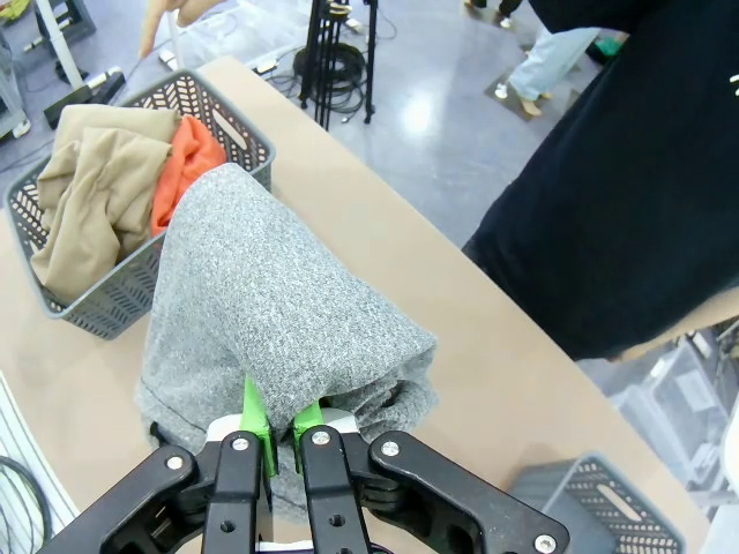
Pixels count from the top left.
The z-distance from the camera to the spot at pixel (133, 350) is 17.8 inches.
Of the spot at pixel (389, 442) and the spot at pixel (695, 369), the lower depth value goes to the spot at pixel (389, 442).
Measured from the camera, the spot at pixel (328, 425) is 4.4 inches away.
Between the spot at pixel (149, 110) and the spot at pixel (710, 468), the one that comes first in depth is the spot at pixel (149, 110).
